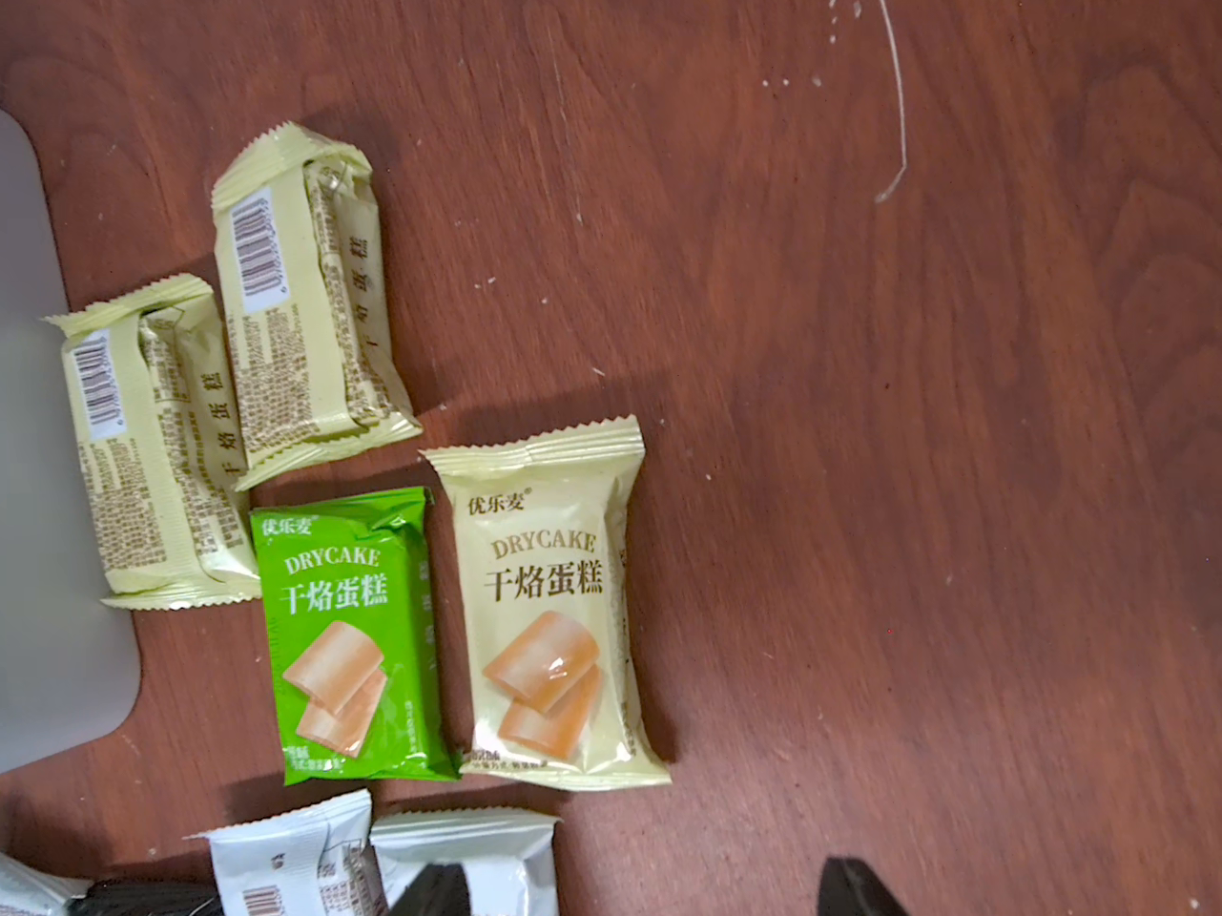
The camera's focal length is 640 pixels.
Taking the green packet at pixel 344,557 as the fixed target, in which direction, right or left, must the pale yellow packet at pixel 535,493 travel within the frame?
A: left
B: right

A

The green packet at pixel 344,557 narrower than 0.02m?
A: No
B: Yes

A

